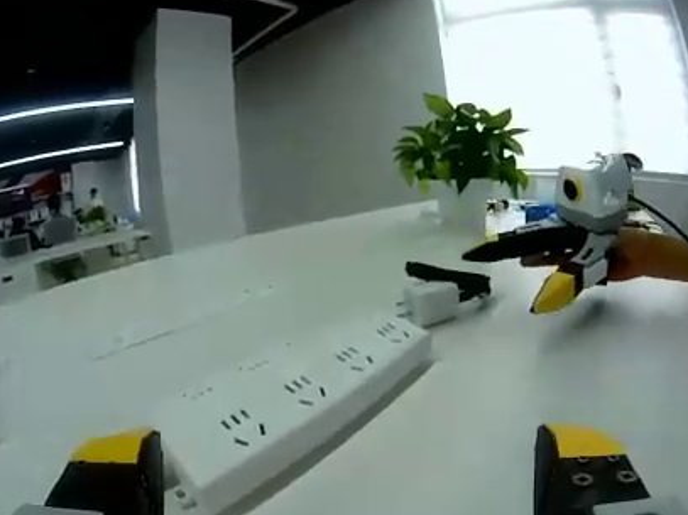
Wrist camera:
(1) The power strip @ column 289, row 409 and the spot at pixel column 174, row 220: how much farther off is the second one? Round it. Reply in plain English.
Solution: From the camera, the spot at pixel column 174, row 220 is more distant than the power strip @ column 289, row 409 by 222 centimeters.
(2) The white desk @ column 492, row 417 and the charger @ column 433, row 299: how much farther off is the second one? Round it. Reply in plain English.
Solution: From the camera, the charger @ column 433, row 299 is more distant than the white desk @ column 492, row 417 by 15 centimeters.
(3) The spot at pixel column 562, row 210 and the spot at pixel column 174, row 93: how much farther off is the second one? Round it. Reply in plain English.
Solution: From the camera, the spot at pixel column 174, row 93 is more distant than the spot at pixel column 562, row 210 by 195 centimeters.
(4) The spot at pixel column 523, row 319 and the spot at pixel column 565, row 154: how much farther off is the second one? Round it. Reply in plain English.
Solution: From the camera, the spot at pixel column 565, row 154 is more distant than the spot at pixel column 523, row 319 by 149 centimeters.
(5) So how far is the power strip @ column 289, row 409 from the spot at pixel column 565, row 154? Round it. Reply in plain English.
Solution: Measured in 3D, the distance from the power strip @ column 289, row 409 to the spot at pixel column 565, row 154 is 224 centimeters.
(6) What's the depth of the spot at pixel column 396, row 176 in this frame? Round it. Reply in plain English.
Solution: The spot at pixel column 396, row 176 sits 256 centimeters from the camera.
